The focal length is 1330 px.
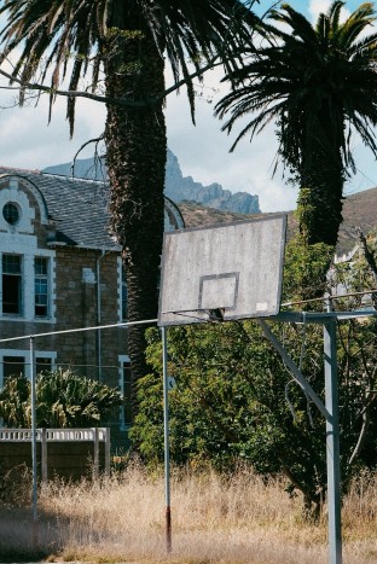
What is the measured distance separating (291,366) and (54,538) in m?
7.23

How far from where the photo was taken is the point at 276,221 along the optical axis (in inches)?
623

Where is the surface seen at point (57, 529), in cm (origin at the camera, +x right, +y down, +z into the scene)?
(-216, 408, 2170)

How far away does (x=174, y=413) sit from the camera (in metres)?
23.8

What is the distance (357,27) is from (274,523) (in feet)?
49.3

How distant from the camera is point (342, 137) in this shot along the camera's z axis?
31.8 metres

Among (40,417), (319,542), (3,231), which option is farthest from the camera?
(3,231)

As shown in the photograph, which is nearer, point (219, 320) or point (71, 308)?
point (219, 320)

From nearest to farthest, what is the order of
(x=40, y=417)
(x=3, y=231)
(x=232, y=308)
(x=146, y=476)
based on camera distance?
(x=232, y=308) < (x=146, y=476) < (x=40, y=417) < (x=3, y=231)

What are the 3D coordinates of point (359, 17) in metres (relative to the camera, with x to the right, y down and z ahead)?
(4.14, -6.41, 32.29)

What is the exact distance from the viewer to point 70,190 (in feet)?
159

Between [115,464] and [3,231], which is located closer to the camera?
[115,464]

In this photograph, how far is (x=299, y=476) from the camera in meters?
21.9

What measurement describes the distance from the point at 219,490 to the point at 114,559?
446 centimetres

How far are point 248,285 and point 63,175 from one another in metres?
33.6

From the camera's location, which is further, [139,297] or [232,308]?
[139,297]

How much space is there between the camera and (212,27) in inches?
1182

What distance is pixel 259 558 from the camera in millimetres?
17951

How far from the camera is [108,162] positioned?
1158 inches

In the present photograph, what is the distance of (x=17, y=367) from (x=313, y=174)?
53.8 feet

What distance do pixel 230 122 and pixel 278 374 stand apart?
12376 millimetres

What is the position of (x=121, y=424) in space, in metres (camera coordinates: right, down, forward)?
(-1.97, 4.19, 38.86)

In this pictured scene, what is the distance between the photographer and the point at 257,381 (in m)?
22.2
